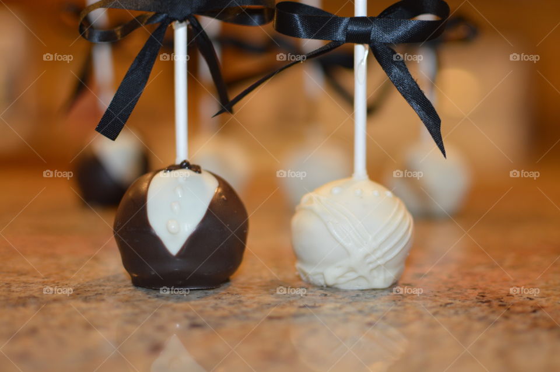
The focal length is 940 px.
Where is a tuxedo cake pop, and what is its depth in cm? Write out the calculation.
Pixel: (180, 228)
Opposite edges: (114, 230), (247, 227)
Apparent span = sqrt((247 - 114)**2 + (230 - 227)**2) = 133 px
True span ~ 4.1 cm
Depth = focal length * true span / apparent span = 940 * 4.1 / 133 = 29.0 cm
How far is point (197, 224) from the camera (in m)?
0.29
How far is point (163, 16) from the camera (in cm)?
30.2
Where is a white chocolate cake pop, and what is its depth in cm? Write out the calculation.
Pixel: (351, 235)
Opposite edges: (293, 235), (410, 235)
Apparent span = 410 - 293 = 117 px
True span ~ 3.7 cm
Depth = focal length * true span / apparent span = 940 * 3.7 / 117 = 29.7 cm
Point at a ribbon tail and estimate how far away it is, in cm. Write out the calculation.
Pixel: (281, 69)
Opposite edges: (212, 116), (339, 41)
Apparent span = sqrt((339 - 212)**2 + (116 - 41)**2) = 147 px
True span ~ 4.6 cm
Depth = focal length * true span / apparent span = 940 * 4.6 / 147 = 29.4 cm
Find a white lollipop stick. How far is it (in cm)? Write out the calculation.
Pixel: (180, 91)
Opposite edges: (180, 23), (181, 160)
Apparent span = sqrt((181 - 180)**2 + (160 - 23)**2) = 137 px
True span ~ 4.4 cm
Depth = focal length * true span / apparent span = 940 * 4.4 / 137 = 30.2 cm
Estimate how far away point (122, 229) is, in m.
0.29
